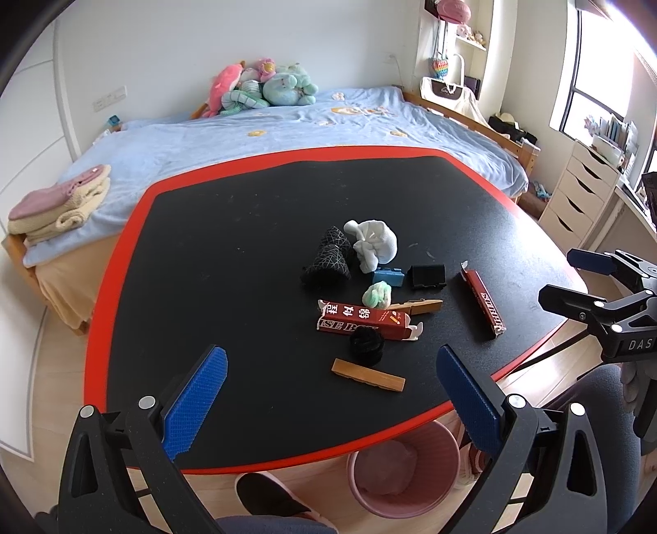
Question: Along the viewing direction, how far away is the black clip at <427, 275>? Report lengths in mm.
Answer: I'd say 253 mm.

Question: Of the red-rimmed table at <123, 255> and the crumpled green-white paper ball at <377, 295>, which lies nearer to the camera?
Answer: The closer one is the crumpled green-white paper ball.

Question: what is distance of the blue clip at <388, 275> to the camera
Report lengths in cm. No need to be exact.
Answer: Its depth is about 25 cm.

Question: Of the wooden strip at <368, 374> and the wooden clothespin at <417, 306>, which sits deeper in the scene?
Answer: The wooden clothespin is further.

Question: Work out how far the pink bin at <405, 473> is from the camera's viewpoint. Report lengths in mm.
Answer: About 451 mm.

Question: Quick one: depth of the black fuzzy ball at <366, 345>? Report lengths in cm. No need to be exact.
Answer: 19 cm.

